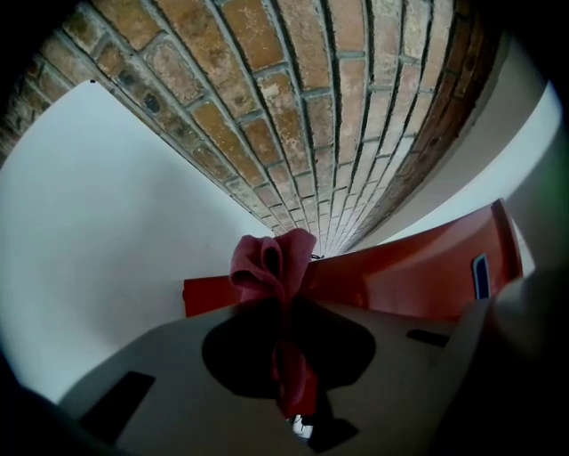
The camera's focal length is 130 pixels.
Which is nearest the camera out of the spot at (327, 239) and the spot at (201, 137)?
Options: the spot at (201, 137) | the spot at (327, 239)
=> the spot at (201, 137)
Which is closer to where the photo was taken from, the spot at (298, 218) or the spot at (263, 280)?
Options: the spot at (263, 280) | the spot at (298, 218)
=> the spot at (263, 280)
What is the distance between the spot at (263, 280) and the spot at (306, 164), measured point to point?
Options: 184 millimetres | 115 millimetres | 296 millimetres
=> 296 millimetres
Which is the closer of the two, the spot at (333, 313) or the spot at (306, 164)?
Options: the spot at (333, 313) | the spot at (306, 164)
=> the spot at (333, 313)
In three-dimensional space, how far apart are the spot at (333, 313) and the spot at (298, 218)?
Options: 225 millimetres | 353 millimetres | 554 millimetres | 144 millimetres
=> 554 millimetres
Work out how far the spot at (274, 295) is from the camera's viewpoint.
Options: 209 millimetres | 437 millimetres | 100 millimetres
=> 100 millimetres
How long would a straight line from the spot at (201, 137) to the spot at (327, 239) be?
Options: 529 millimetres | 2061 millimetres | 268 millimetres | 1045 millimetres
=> 1045 millimetres
